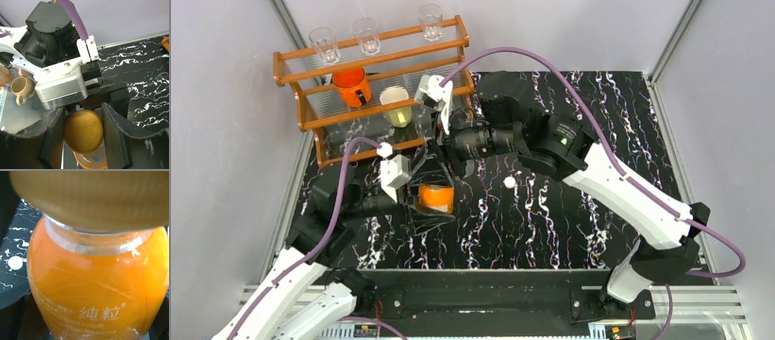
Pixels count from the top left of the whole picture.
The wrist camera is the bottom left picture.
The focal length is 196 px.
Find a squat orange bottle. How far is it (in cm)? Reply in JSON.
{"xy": [98, 295], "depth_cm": 6.8}
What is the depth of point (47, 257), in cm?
7.1
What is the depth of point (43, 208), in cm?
5.0
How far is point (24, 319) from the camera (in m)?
0.082
